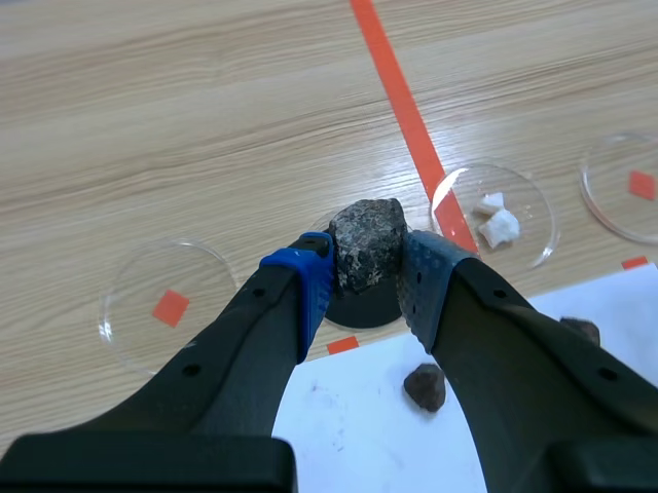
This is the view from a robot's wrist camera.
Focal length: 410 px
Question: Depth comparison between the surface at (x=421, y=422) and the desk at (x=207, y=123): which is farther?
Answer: desk at (x=207, y=123)

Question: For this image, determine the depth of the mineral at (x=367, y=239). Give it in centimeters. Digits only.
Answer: 14.1

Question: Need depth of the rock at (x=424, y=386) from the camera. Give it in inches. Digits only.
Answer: 9.1

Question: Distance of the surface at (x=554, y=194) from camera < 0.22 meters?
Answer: no

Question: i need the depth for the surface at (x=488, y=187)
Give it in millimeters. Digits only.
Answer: 295

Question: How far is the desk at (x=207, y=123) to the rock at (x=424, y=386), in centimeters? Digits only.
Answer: 24.7

